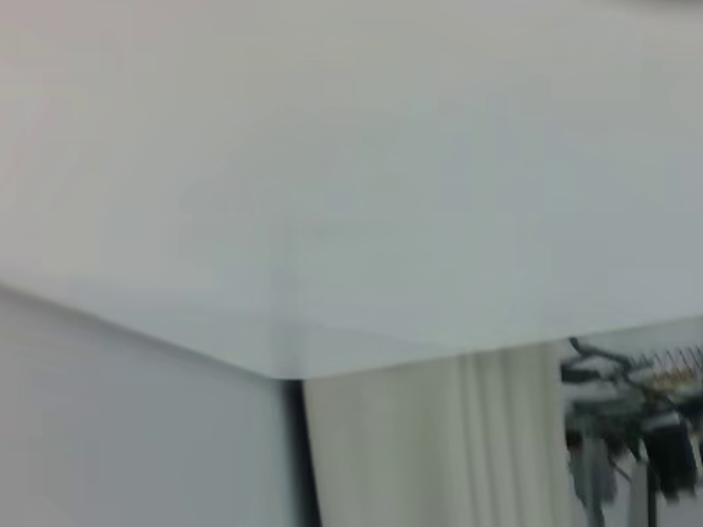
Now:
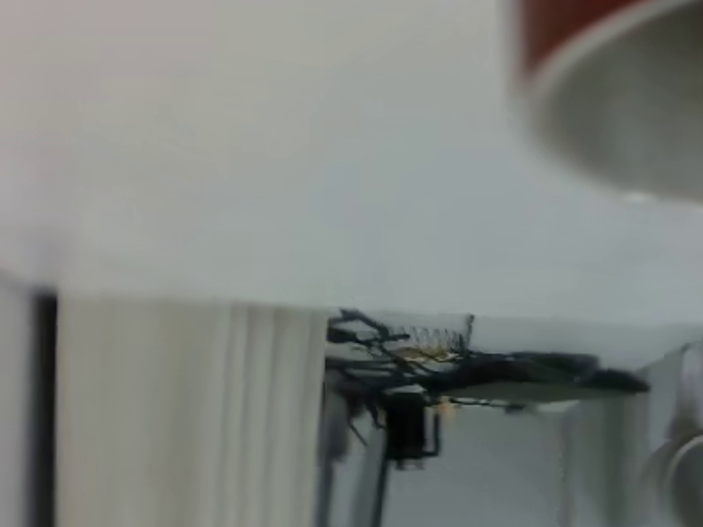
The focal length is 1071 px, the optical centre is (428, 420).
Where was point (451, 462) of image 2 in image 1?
out of view
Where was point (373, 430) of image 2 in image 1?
[636, 466]
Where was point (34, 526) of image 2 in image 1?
out of view
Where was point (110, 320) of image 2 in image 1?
[349, 393]
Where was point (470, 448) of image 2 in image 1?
out of view
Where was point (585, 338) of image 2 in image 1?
out of view
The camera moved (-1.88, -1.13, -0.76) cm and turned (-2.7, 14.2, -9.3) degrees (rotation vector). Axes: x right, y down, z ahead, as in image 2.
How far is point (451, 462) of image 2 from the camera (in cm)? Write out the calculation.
Match in image 1: out of view, so can't triangulate
Estimated depth ≈ 223.4 cm
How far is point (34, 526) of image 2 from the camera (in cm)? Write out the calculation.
Match in image 1: out of view, so can't triangulate
Estimated depth ≈ 73.3 cm
